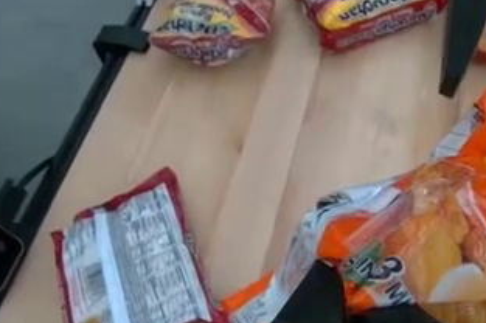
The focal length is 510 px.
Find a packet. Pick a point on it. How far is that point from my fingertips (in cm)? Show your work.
Where the fingertips would meet: pixel (344, 276), depth ≈ 10.9 cm
Packet: pixel (218, 19), depth ≈ 46.7 cm
Forward = object depth − fingertip depth = 46.7 − 10.9 = 35.8 cm
Right of the fingertips ≈ -8.2 cm
Down from the fingertips ≈ -17.7 cm
Total distance = √(forward² + right² + down²) = √(35.8² + (-8.2)² + (-17.7)²) = 40.8 cm
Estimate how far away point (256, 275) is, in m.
0.389
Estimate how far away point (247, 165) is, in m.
0.440
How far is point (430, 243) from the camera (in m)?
0.093
